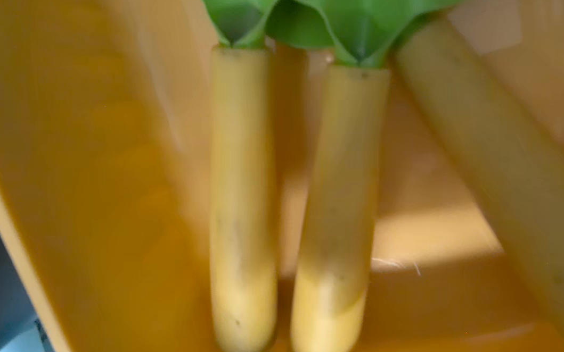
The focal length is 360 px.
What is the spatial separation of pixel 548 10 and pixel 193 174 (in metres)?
0.122

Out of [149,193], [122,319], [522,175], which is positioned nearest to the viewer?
[522,175]

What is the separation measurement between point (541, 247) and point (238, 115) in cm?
7.8

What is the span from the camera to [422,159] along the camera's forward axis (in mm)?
119

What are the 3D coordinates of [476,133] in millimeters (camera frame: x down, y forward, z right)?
(-9, 88, 47)

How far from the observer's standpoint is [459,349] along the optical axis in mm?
126

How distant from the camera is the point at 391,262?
12.9cm

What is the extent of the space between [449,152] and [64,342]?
0.361 ft

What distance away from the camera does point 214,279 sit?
12.0cm

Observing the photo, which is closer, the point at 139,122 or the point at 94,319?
the point at 94,319

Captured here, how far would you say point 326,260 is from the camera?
10.6 centimetres

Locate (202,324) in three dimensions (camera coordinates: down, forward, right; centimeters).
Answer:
(5.2, 13.2, -3.0)

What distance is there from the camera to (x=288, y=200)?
0.133 metres

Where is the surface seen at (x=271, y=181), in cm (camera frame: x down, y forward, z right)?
(0.2, 10.9, -0.3)

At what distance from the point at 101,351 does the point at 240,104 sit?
0.074 metres

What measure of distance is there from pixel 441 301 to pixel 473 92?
73mm

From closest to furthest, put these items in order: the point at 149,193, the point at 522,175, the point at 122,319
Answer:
the point at 522,175 → the point at 122,319 → the point at 149,193

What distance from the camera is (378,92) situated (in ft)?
0.299

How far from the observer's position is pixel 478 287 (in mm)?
123

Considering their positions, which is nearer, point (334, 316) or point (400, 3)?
point (400, 3)

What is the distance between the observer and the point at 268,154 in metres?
0.105

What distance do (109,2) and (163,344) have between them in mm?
111

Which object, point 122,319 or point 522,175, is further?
point 122,319
